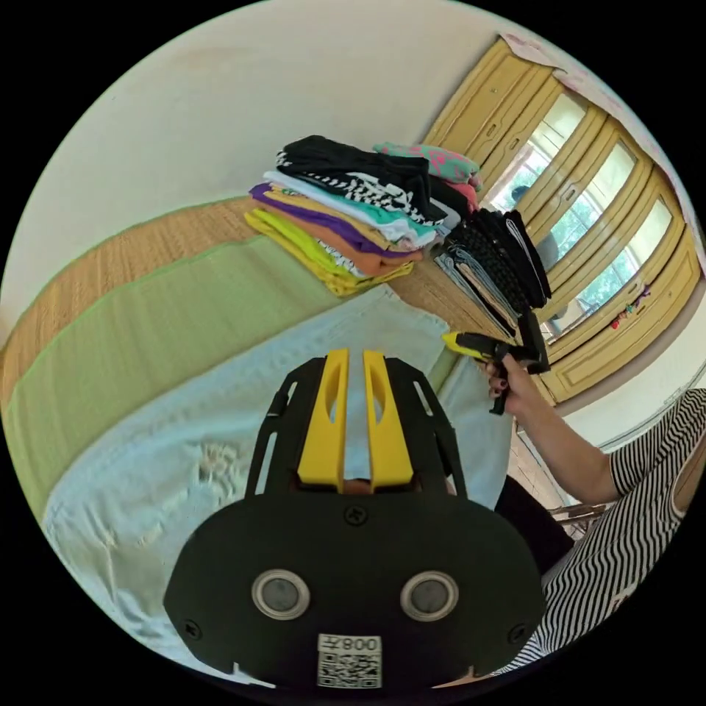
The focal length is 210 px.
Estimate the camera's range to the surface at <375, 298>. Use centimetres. 48.7 centimetres, roughly.
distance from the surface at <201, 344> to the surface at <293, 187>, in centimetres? I get 38.7 centimetres.
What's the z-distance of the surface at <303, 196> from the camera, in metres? Maybe 0.367 metres.
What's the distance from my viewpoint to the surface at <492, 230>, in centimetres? Approximately 58.7 centimetres.
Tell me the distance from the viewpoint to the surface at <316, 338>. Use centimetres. 36.1 centimetres.
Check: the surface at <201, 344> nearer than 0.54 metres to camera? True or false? true
